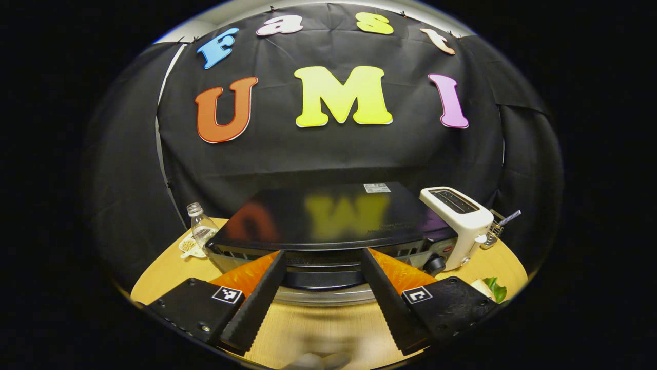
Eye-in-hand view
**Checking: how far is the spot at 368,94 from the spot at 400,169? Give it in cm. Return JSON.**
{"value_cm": 33.3}

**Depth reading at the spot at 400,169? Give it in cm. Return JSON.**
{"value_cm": 54.5}

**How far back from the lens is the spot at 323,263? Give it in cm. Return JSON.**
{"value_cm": 14.9}

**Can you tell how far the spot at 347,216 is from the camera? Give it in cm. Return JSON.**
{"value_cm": 20.0}

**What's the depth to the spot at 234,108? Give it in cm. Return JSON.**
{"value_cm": 46.9}

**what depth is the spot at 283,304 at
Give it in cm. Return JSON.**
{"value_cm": 20.8}

